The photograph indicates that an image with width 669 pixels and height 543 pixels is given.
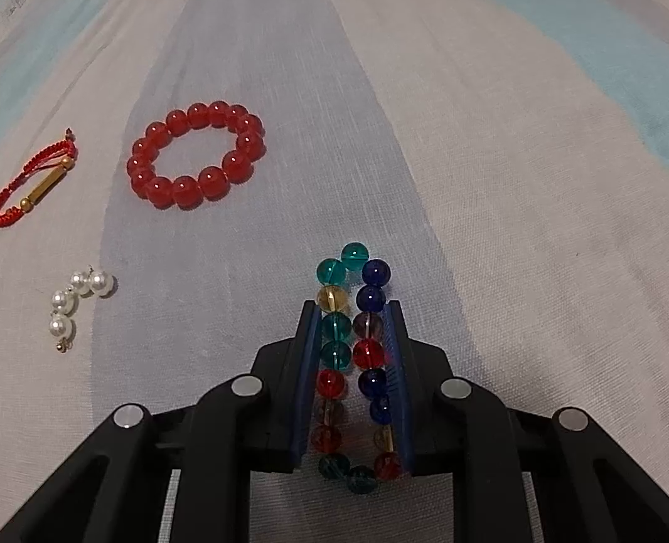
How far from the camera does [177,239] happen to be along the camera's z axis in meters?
0.158

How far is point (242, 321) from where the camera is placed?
0.139 metres

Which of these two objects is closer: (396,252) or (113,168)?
(396,252)

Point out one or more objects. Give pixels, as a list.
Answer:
- multicoloured glass bead bracelet [356, 349]
- red bead bracelet [194, 155]

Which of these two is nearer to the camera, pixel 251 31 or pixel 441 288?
pixel 441 288

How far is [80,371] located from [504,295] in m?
0.172

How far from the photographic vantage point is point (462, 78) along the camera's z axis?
197mm

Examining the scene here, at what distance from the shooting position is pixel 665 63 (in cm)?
19.9

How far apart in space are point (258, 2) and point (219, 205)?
9.62 inches

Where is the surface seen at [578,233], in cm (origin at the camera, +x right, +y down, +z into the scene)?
(10.5, -1.3, 14.2)

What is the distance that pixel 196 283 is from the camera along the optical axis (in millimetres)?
148

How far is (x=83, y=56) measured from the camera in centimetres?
28.0

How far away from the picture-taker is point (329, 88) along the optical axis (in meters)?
0.200

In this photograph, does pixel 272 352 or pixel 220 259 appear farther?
pixel 220 259

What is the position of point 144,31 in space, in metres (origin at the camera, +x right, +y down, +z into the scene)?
(-0.188, -0.222, 0.286)

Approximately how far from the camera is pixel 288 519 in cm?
10.7

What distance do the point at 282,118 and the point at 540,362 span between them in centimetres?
16.6

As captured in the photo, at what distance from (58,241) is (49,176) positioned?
0.175 ft
